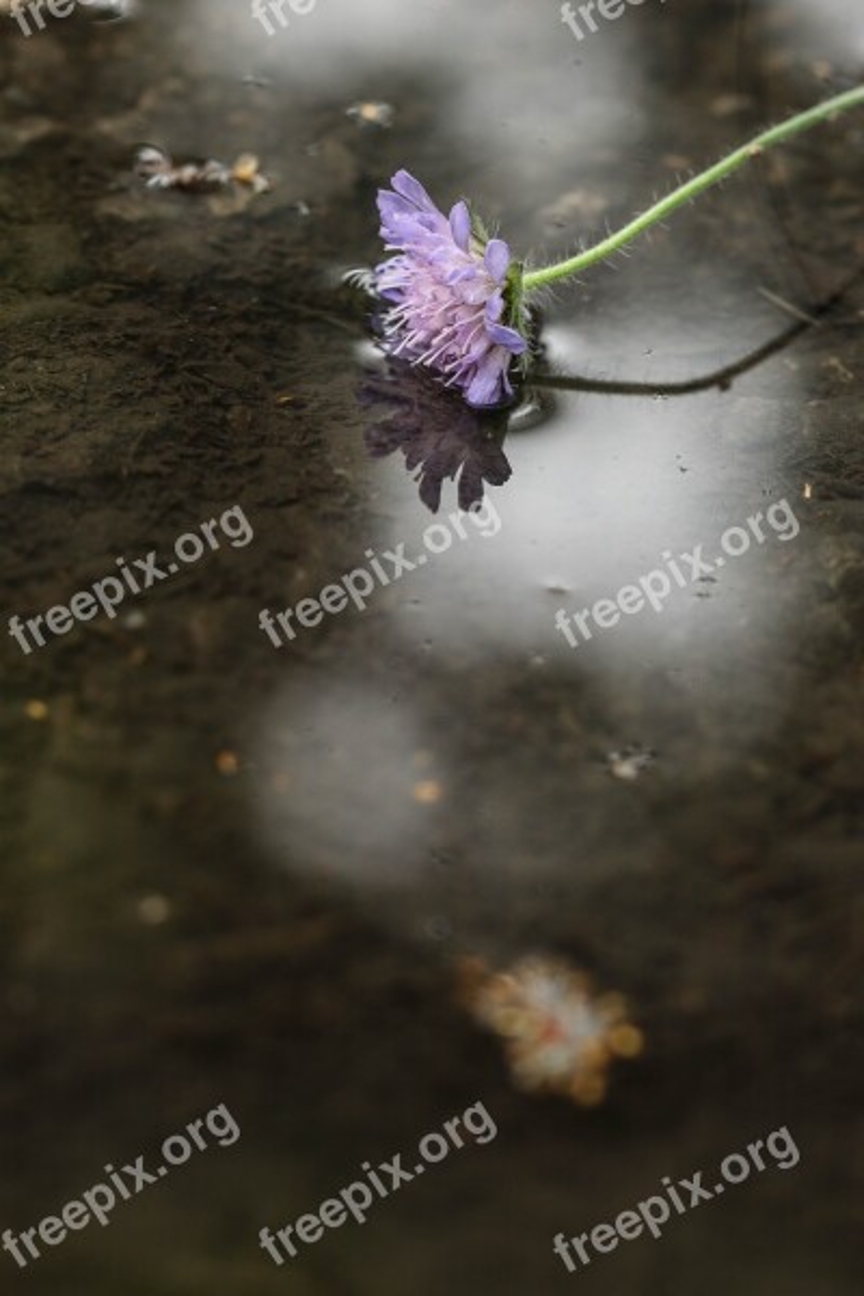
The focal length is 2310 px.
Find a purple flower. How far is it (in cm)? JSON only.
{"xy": [448, 294], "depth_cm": 28.7}
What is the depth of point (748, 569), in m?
0.27
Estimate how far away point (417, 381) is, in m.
0.29
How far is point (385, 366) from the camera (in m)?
0.29
